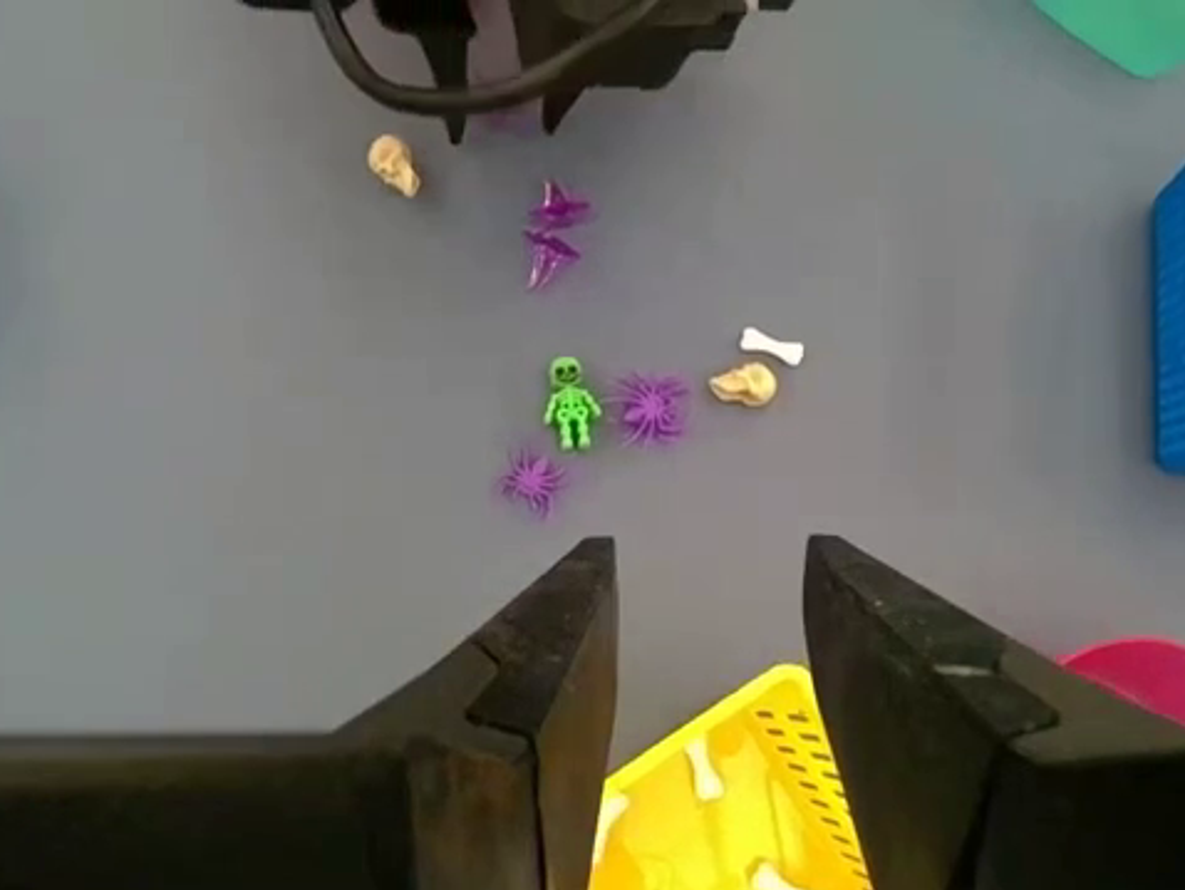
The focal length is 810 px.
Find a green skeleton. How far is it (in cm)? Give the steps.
Position in the image: (571, 407)
Edge pixels: (569, 450), (578, 361)
Size in the image = √((578 - 569)² + (450 - 361)²) = 89 px
Physical size ≈ 3.3 cm
Distance = focal length × physical size / size in the image = 810 × 3.3 / 89 = 30.0 cm
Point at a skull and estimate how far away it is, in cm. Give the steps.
Position in the image: (387, 149)
Edge pixels: (371, 143), (419, 183)
Size in the image = √((419 - 371)² + (183 - 143)²) = 62 px
Physical size ≈ 2.3 cm
Distance = focal length × physical size / size in the image = 810 × 2.3 / 62 = 30.0 cm
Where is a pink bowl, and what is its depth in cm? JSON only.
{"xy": [1161, 673], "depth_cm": 29.2}
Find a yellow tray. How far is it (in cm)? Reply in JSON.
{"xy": [735, 826], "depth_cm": 28.7}
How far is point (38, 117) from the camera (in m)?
0.30
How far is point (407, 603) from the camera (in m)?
0.29
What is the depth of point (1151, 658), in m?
0.29
